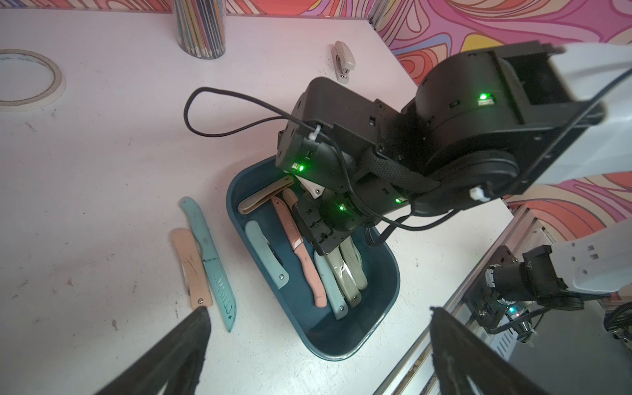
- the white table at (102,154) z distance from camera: 0.288 m.
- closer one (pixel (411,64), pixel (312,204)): Pixel (312,204).
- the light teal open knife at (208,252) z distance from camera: 0.277 m.
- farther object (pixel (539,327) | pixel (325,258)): Pixel (539,327).
